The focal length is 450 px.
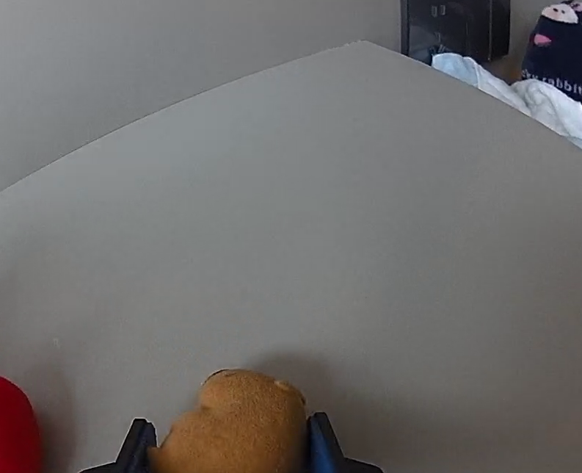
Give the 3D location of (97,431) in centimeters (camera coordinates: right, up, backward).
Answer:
(-6.3, -6.3, -12.8)

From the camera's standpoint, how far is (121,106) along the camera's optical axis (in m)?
0.27

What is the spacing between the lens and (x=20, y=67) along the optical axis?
214mm

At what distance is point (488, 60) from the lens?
1.422ft

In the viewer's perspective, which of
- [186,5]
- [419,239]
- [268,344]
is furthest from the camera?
[186,5]

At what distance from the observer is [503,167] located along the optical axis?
21.3 centimetres

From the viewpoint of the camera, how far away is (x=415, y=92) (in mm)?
273

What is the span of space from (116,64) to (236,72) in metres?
0.09

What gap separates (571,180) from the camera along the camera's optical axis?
205 mm

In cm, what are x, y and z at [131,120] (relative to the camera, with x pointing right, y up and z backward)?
(-10.0, 7.9, -27.5)

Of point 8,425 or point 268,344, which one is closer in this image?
point 8,425

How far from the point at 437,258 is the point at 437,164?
65 mm

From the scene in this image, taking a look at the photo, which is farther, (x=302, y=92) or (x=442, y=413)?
(x=302, y=92)

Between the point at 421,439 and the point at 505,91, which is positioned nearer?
the point at 421,439

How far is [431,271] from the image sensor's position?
167 millimetres

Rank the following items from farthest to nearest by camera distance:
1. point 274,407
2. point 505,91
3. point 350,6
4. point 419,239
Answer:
point 505,91 → point 350,6 → point 419,239 → point 274,407

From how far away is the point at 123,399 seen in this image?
0.449ft

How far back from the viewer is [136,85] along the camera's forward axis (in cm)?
26.5

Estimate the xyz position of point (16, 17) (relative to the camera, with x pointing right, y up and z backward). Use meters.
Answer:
(-0.144, 0.131, -0.197)

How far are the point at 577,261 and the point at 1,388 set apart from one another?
0.23 meters

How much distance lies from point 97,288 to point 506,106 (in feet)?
0.85

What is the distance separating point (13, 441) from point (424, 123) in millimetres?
245

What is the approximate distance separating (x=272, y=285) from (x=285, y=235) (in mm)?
27
